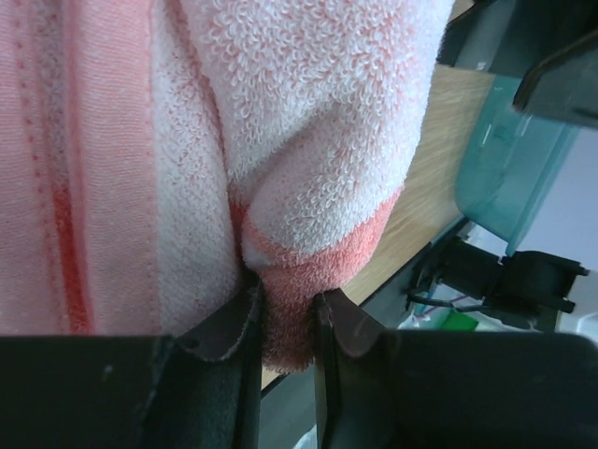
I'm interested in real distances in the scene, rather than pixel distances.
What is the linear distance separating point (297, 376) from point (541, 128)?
0.320 m

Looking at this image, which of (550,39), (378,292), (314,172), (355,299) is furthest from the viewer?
(378,292)

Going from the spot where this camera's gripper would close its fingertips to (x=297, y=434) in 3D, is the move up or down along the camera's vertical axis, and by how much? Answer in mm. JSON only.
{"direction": "down", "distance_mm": 159}

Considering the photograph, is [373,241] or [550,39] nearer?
[373,241]

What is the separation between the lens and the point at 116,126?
7.6cm

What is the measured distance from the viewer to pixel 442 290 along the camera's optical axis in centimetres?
48.2

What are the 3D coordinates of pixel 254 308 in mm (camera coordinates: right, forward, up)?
(-12, 97, -22)

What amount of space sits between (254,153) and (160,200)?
0.089 feet

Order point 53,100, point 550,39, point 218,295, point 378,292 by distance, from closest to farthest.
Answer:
point 53,100, point 218,295, point 550,39, point 378,292

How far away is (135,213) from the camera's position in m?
0.086

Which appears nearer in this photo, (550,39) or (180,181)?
(180,181)

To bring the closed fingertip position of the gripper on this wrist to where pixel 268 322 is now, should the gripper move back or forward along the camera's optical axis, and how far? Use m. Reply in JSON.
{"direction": "back", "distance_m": 0.030}

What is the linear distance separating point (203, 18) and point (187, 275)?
65 mm

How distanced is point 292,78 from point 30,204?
0.209ft

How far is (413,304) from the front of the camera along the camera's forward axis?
0.458 meters

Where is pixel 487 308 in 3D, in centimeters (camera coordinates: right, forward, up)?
(21.8, 42.4, -9.5)

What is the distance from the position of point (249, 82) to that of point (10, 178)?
54 mm

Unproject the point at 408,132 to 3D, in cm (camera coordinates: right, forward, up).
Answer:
(2.9, 9.8, 2.5)

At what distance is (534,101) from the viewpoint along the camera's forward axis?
0.108 m

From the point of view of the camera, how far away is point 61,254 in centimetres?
8.6

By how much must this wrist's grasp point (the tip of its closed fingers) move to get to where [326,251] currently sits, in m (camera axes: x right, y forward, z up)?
(0.011, -0.042, 0.011)

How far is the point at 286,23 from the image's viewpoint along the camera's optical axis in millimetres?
78

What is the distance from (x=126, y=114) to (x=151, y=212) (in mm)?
24

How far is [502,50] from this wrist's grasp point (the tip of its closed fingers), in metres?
0.140

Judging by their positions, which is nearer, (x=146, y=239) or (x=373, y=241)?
(x=146, y=239)

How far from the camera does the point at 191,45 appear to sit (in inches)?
3.20

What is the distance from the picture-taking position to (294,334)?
0.397ft
